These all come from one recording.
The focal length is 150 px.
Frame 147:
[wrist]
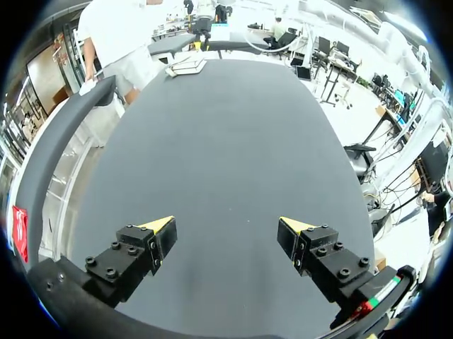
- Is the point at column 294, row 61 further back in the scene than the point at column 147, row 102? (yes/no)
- Yes
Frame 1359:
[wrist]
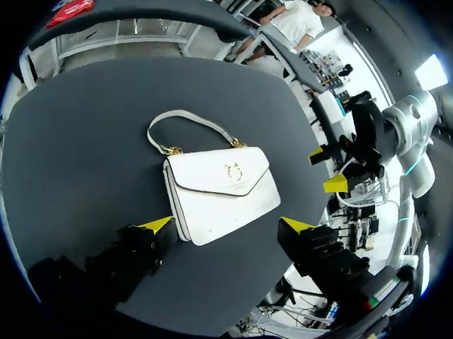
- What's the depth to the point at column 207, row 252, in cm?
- About 24.2 centimeters
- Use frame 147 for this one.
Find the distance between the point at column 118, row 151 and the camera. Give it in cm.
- About 32.8 centimeters
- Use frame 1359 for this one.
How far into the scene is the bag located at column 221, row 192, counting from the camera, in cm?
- About 22.7 centimeters
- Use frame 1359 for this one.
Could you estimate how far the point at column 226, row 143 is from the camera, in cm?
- About 33.6 centimeters
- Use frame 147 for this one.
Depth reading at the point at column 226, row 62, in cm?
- About 67.2 centimeters
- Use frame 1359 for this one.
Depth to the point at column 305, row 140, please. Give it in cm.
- About 60.9 centimeters
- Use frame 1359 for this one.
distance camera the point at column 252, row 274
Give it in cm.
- About 27.7 centimeters
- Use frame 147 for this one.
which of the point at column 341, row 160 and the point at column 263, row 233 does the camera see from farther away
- The point at column 341, row 160
